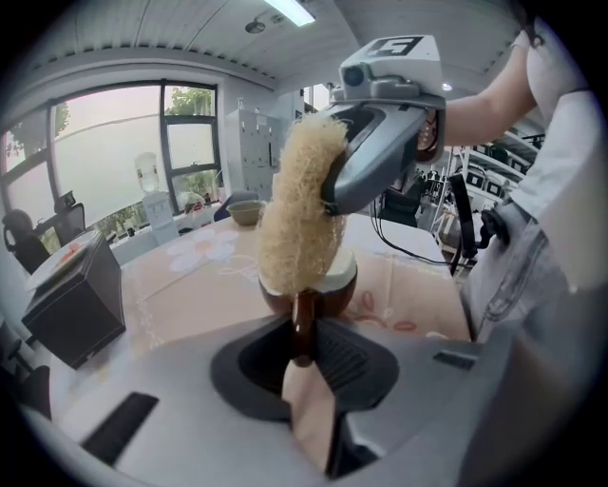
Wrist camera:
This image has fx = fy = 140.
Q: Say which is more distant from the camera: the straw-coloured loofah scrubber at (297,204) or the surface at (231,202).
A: The surface at (231,202).
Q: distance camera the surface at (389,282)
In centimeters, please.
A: 19.5 cm.
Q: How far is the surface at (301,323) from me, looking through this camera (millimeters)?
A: 77 mm.
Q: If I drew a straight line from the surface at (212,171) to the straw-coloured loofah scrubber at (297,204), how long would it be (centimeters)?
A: 288.2 cm.
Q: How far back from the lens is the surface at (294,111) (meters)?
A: 2.818 m.
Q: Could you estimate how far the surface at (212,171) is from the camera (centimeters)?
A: 214.4 cm.
